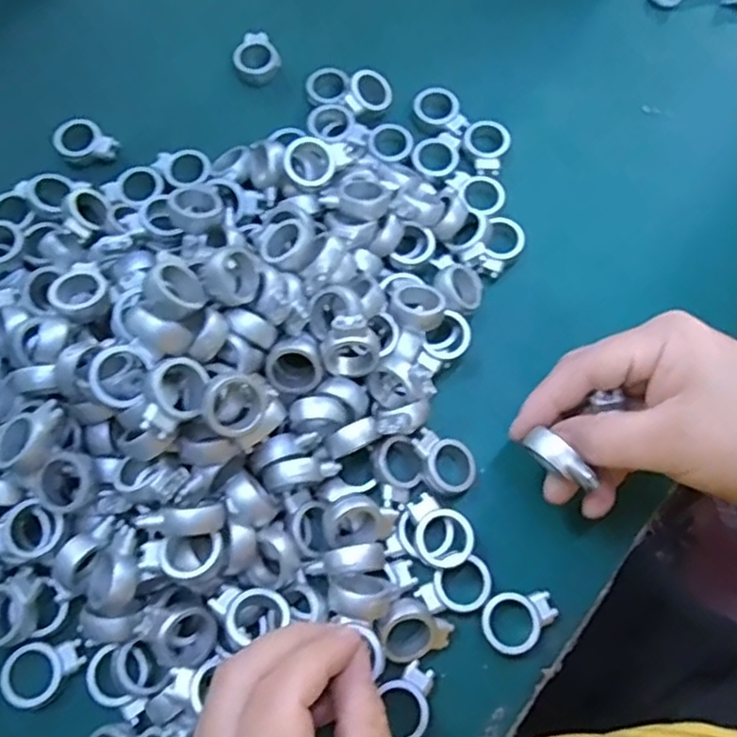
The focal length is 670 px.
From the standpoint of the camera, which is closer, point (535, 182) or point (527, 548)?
point (527, 548)

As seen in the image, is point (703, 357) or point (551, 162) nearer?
point (703, 357)

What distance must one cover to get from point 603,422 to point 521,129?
206mm

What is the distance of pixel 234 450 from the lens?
0.28 m

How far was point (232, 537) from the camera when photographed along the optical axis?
280mm

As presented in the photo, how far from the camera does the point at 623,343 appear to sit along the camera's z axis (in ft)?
0.89

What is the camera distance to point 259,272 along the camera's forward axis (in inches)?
11.94

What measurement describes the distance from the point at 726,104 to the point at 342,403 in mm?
311

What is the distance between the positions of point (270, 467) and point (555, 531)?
0.465 feet

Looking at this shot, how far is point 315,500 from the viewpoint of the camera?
12.14 inches

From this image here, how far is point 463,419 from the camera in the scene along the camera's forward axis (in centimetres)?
34.0

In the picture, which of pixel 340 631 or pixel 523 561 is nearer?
pixel 340 631

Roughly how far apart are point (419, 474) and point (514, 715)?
0.11 meters

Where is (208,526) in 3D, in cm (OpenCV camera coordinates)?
(-6.6, 6.5, 27.6)

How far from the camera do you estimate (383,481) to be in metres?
0.31

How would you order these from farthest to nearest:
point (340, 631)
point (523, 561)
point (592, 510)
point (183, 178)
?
1. point (183, 178)
2. point (523, 561)
3. point (592, 510)
4. point (340, 631)

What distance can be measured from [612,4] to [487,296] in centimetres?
23.9

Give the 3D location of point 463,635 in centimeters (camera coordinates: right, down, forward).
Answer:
(4.3, 12.1, 30.3)

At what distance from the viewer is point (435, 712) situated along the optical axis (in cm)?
29.3

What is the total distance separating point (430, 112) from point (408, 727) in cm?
32.7

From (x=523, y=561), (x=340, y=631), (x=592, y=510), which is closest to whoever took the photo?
(x=340, y=631)

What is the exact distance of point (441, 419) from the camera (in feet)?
1.10

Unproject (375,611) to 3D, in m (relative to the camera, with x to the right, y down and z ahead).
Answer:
(0.003, 0.102, 0.282)
